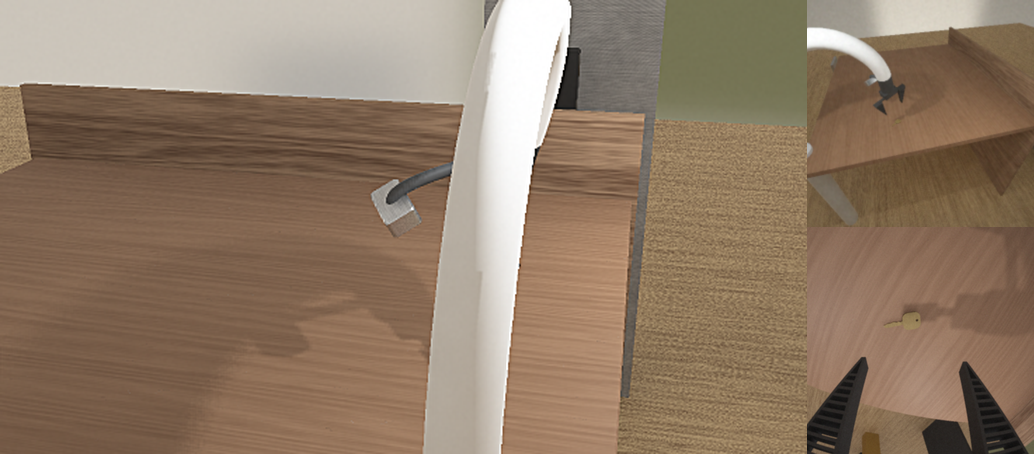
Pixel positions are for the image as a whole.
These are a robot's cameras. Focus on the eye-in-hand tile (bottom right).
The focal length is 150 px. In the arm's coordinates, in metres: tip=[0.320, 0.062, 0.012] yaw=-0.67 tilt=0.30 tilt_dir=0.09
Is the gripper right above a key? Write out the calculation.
Key: pixel (907, 321)
Where the gripper would land: (899, 326)
Gap right in the image: about 0.012 m
Gap up in the image: about 0.008 m
Image right, in the arm's axes = (cos(yaw), sin(yaw)) = (cos(-0.67), sin(-0.67)) = (0.784, -0.621)
Image up, in the arm's axes = (-sin(yaw), cos(yaw)) = (0.621, 0.784)
Move = gap right * image right + gap up * image up = 0.012 * (0.784, -0.621) + 0.008 * (0.621, 0.784) = (0.014, -0.001) m
New position = tip + move = (0.320, 0.062) + (0.014, -0.001) = (0.334, 0.061) m
Distance to move = sqrt(0.014^2 + (-0.001)^2) = 0.014 m
Lined up (within 0.02 m)? 0.014 < 0.02, so yes
